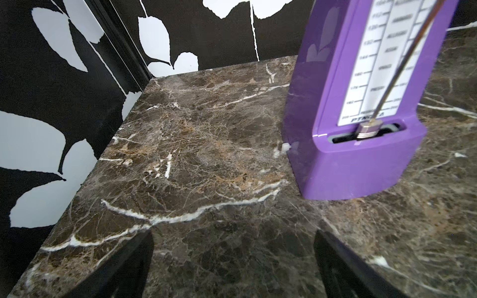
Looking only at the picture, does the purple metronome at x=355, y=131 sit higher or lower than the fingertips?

Higher

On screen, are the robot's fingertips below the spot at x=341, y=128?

Yes

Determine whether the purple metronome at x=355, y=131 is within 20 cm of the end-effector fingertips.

Yes

